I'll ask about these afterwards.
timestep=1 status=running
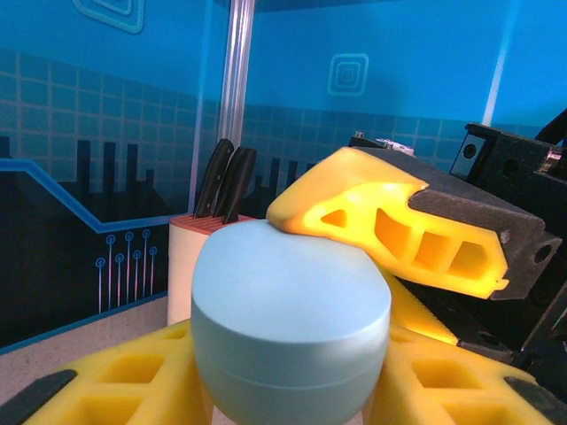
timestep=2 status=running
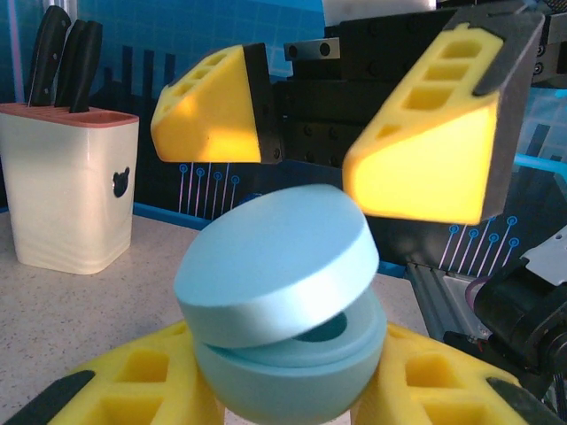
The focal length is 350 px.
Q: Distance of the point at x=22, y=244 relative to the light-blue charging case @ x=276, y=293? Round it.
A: roughly 52 cm
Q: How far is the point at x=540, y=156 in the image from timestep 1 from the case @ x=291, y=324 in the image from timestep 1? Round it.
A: The distance is about 10 cm.
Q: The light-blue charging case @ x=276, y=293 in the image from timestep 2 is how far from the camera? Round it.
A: About 5 cm.
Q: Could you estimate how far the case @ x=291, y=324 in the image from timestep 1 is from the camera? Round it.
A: Close to 5 cm.
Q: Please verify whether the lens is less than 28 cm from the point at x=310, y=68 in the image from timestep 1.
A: No
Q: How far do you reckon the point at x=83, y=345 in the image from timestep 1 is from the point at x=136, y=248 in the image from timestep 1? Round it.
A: Straight line: 20 cm.
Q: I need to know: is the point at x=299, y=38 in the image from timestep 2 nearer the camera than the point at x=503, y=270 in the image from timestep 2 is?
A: No
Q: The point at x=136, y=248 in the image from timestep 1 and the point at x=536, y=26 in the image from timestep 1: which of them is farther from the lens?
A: The point at x=136, y=248 in the image from timestep 1 is further away.
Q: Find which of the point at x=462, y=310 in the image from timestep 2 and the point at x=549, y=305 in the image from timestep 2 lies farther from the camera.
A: Farther: the point at x=462, y=310 in the image from timestep 2
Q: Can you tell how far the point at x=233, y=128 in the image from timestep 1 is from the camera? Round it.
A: 77 cm from the camera.
